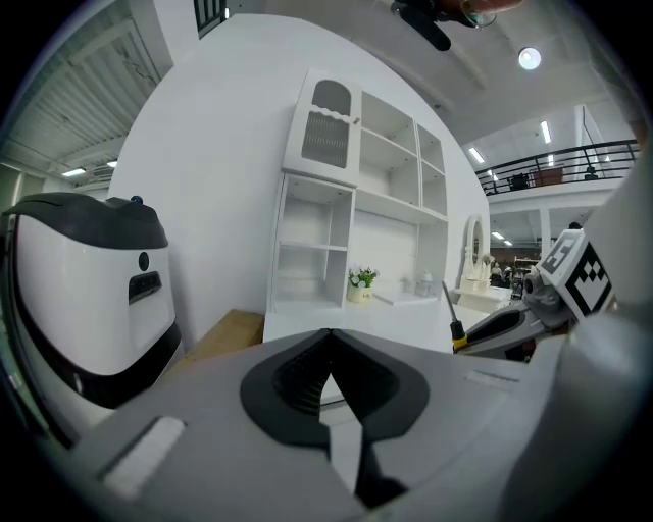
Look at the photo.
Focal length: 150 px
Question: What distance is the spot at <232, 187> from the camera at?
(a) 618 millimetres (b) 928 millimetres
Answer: a

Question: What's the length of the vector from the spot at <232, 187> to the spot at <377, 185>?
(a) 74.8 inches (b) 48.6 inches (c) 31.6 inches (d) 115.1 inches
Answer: c

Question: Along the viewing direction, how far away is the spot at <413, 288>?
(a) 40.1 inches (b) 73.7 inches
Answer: a

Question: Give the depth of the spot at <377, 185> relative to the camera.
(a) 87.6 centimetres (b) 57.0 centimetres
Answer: a

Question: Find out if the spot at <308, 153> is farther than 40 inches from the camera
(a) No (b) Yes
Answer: a

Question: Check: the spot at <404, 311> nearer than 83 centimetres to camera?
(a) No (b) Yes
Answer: b

